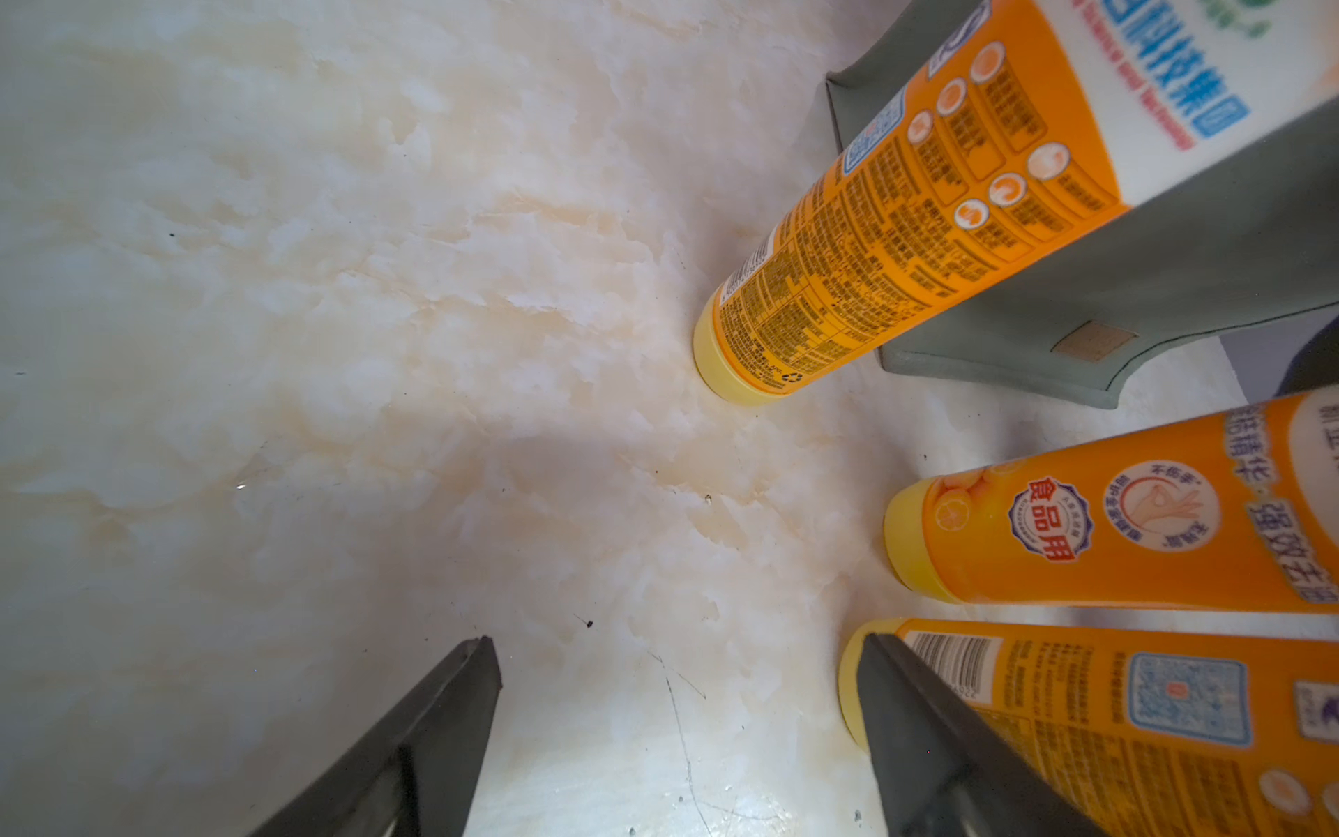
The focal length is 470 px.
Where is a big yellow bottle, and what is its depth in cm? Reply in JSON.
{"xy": [1071, 102], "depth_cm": 8.6}
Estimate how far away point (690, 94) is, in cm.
26.3
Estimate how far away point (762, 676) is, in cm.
17.7
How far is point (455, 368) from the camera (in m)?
0.163
